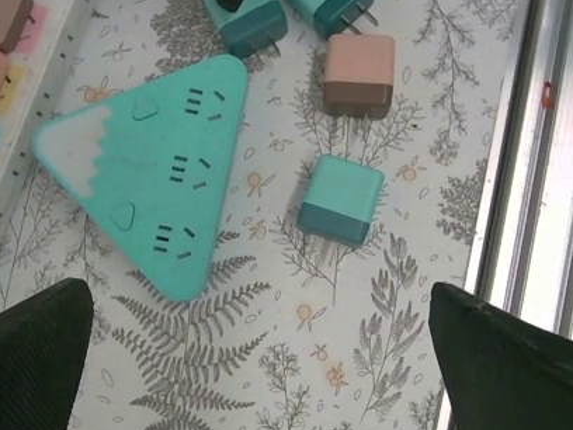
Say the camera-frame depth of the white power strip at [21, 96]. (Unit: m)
0.339 m.
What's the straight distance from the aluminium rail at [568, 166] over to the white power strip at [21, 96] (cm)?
34.2 cm.
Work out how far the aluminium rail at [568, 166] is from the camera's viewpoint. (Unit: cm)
34.3 cm.
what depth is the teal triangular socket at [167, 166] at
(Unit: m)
0.321 m.
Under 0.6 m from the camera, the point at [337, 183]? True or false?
True.
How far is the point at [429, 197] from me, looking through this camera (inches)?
13.6 in.
